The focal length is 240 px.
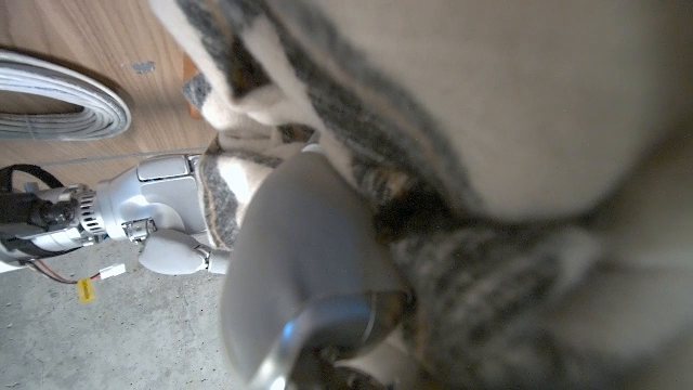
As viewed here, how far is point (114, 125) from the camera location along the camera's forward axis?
29.7 cm

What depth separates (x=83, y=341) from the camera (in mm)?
564

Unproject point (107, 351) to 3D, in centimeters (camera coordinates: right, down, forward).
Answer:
(-58.1, 32.2, 58.2)

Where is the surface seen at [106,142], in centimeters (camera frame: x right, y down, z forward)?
(-37.6, -9.3, 37.4)

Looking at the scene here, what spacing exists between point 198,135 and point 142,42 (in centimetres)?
22.8

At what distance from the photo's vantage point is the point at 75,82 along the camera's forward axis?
22.7cm

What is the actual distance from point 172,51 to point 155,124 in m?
0.169

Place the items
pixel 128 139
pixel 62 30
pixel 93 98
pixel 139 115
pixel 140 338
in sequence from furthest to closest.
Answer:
pixel 140 338, pixel 128 139, pixel 139 115, pixel 93 98, pixel 62 30

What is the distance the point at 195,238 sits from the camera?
28.8cm

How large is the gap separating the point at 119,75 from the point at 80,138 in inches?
4.69

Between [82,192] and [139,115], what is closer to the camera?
[82,192]

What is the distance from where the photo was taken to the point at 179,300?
662mm

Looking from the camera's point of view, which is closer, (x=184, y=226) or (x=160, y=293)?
(x=184, y=226)

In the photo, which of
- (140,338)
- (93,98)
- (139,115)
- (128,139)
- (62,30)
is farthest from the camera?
(140,338)

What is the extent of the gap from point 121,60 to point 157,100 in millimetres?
77

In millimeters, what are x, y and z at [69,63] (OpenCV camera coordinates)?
(-261, -124, 226)

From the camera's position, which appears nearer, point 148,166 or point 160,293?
point 148,166

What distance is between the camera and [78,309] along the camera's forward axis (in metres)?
0.567

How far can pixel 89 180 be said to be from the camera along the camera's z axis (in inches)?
19.79

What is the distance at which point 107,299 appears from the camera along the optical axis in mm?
593

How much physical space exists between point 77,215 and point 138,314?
514 mm

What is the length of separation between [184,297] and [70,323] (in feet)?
0.722

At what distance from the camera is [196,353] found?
66.3 cm
